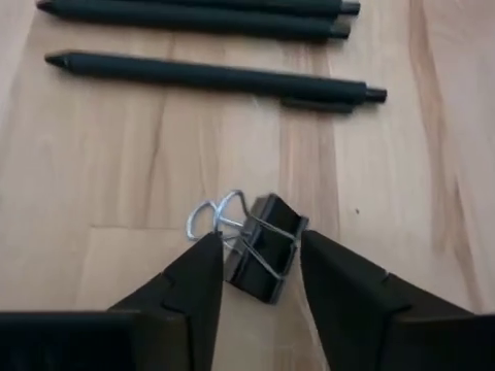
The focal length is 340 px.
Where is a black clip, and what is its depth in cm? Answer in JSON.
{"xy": [264, 246], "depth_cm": 11.4}
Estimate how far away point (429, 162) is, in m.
0.132
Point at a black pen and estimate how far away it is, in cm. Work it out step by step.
Position in the image: (305, 92)
Edge pixels: (47, 61), (384, 101)
Apparent size = √((384 - 47)² + (101 - 61)²) = 339 px
True size ≈ 14.5 cm
Distance = focal length · true size / apparent size = 340 · 14.5 / 339 = 14.5 cm
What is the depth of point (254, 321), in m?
0.113
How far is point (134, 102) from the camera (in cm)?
14.3
